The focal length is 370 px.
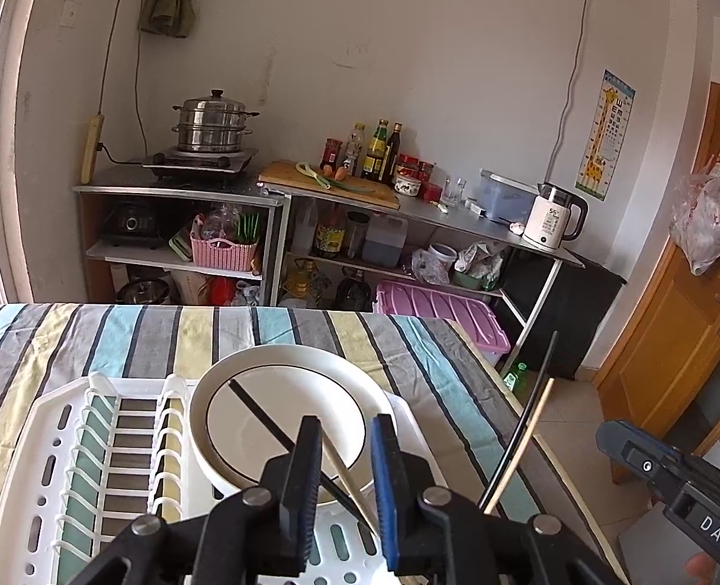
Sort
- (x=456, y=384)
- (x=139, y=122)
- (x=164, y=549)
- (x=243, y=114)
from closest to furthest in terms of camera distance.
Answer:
(x=164, y=549) < (x=456, y=384) < (x=243, y=114) < (x=139, y=122)

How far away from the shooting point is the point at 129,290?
123.1 cm

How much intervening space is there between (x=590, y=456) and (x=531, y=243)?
1.023 metres

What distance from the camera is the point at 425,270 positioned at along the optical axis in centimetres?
150.5

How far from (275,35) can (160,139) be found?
64.1cm

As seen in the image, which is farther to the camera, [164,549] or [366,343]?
[366,343]

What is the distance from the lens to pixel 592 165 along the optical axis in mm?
1489

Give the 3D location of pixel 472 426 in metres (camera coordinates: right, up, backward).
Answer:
(0.131, -0.151, -0.385)

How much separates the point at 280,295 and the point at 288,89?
2.759 ft

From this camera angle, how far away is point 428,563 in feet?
0.190

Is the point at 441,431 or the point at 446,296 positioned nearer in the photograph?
the point at 441,431

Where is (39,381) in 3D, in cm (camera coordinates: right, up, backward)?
(-34.5, -8.5, -27.1)

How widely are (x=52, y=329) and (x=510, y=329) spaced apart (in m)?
1.554

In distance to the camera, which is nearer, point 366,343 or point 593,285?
point 366,343

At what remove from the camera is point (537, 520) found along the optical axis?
0.062 metres

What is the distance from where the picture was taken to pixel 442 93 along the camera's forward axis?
52.39 inches

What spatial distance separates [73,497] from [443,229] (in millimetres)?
1611

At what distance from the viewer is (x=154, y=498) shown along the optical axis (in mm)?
213

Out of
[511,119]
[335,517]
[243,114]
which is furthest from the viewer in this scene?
[511,119]

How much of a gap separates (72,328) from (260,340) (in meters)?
0.253

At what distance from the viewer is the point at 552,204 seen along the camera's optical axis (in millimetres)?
1130

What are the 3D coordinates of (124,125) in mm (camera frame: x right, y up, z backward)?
(-884, 676, -1081)

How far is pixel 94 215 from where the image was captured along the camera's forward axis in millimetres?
1031
